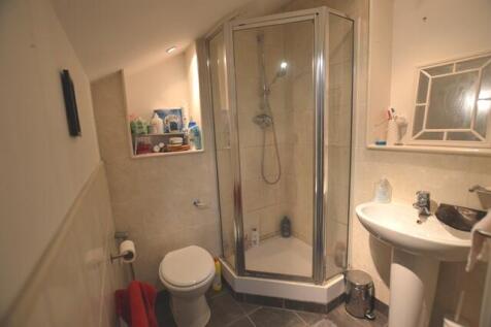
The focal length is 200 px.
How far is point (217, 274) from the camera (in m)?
1.70
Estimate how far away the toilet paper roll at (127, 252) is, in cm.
133.6
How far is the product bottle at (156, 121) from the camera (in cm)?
152.4
